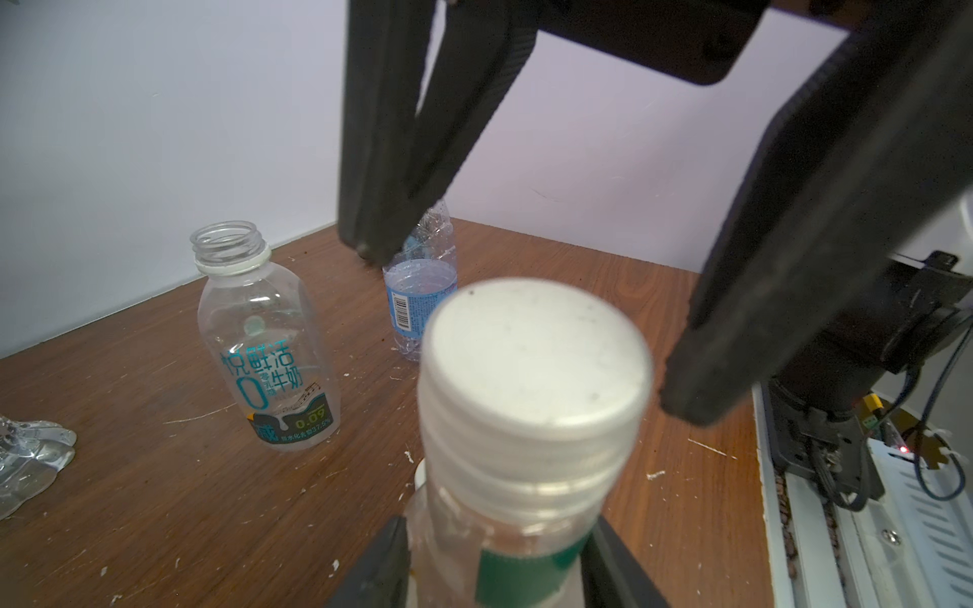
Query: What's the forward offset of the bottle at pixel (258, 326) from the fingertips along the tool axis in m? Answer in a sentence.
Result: The approach-axis offset between the TCP and the bottle at pixel (258, 326) is 0.134 m.
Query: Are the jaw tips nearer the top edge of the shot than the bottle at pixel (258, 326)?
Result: No.
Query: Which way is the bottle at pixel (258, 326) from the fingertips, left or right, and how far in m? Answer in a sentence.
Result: Seen from the wrist camera, the bottle at pixel (258, 326) is offset from the fingertips by 0.146 m left.
